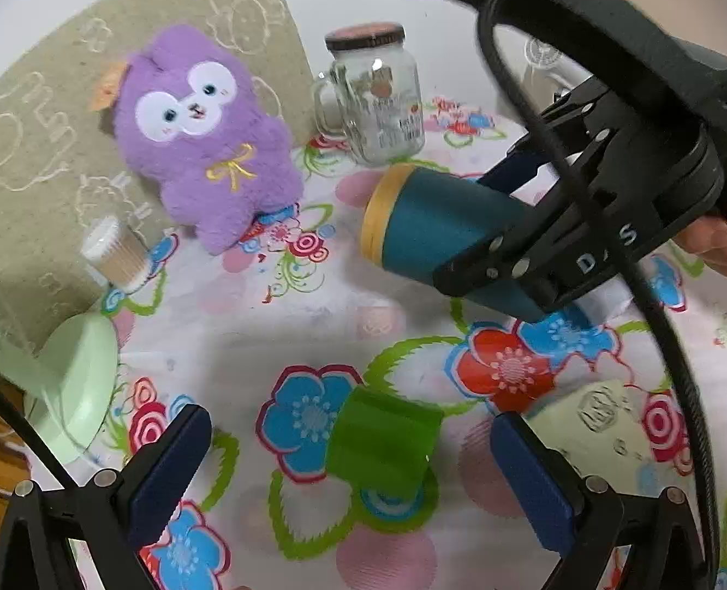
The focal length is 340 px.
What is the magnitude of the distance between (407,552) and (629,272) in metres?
0.167

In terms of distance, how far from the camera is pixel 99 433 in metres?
0.207

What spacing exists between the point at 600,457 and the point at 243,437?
0.200m

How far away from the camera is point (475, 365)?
19.5cm

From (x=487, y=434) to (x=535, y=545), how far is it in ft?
0.247

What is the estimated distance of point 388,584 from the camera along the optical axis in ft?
0.425

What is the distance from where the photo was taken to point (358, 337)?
22.2cm

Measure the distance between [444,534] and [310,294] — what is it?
18.7 centimetres

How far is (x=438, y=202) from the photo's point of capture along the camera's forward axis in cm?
15.4

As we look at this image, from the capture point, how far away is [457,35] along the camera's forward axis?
437 millimetres

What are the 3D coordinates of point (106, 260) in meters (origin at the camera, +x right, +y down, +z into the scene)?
(-0.248, -0.037, 0.255)

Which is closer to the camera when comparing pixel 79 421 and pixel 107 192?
pixel 79 421

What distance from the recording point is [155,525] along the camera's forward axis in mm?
59

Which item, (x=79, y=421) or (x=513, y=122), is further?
(x=513, y=122)

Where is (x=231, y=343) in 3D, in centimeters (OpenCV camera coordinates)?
(-9.9, 3.6, 23.7)

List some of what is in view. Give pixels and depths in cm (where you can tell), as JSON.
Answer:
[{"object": "card", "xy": [607, 422], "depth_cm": 10.6}, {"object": "purple plush toy", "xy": [209, 133], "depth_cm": 22.7}, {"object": "glass jar mug", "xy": [378, 95]}, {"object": "green fan", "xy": [82, 383], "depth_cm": 21.7}, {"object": "cotton-swab tub", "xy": [116, 253], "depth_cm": 26.1}, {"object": "small green cup", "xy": [381, 439], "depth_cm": 13.7}]

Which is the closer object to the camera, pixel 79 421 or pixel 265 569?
pixel 265 569

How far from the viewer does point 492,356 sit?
0.196 m
